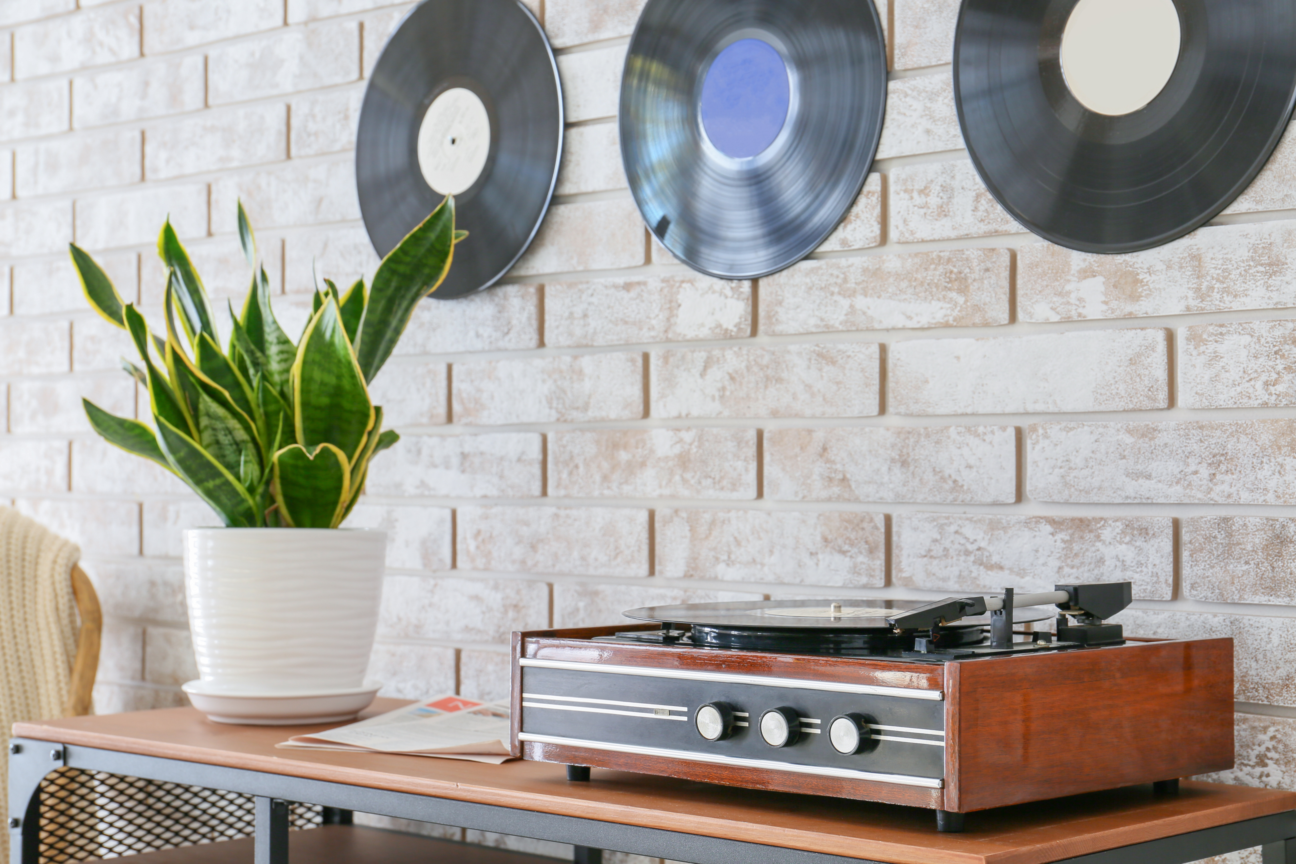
[INFO] estimated depth of the black front panel at [685, 697]: 1.40 metres
[INFO] distance from camera to the white ceramic planter at [283, 612]: 1.80 metres
[INFO] the folded newspaper at [423, 732] z distance from camera: 1.70 metres
[INFO] the spot at pixel [574, 341] behind the record player at [880, 701] (depth): 0.66 metres
